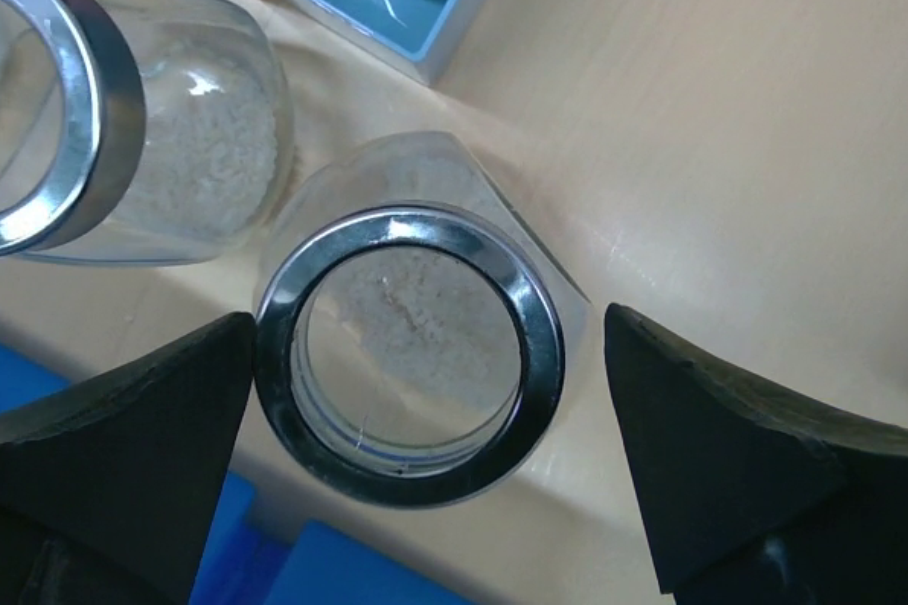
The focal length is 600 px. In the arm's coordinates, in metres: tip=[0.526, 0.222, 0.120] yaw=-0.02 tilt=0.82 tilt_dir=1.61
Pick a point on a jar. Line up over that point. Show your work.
Jar: at (421, 323)
Going straight down, the gripper lands at: (449, 282)
Gap right in the image ≈ -0.012 m
Gap up in the image ≈ -0.016 m
Image right, in the arm's axes = (cos(yaw), sin(yaw)) = (cos(-0.02), sin(-0.02)) = (1.000, -0.020)
Image up, in the arm's axes = (-sin(yaw), cos(yaw)) = (0.020, 1.000)
Move = gap right × image right + gap up × image up = -0.012 × (1.000, -0.020) + (-0.016) × (0.020, 1.000) = (-0.012, -0.016) m
Goal = tip + move = (0.526, 0.222) + (-0.012, -0.016) = (0.514, 0.206) m
Length of the move = √((-0.012)² + (-0.016)²) = 0.02000 m
Lined up already (within 0.02 m)? 0.02000 ≥ 0.02, so no
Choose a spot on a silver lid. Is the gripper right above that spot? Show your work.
Silver lid: at (89, 177)
Going straight down, the gripper lands at: (449, 282)
Gap right in the image ≈ -0.071 m
Gap up in the image ≈ 0.036 m
Image right, in the arm's axes = (cos(yaw), sin(yaw)) = (cos(-0.02), sin(-0.02)) = (1.000, -0.020)
Image up, in the arm's axes = (-sin(yaw), cos(yaw)) = (0.020, 1.000)
Move = gap right × image right + gap up × image up = -0.071 × (1.000, -0.020) + 0.036 × (0.020, 1.000) = (-0.070, 0.037) m
Goal = tip + move = (0.526, 0.222) + (-0.070, 0.037) = (0.456, 0.259) m
Length of the move = √((-0.070)² + 0.037²) = 0.079 m
Lined up (within 0.02 m)? 0.079 ≥ 0.02, so no
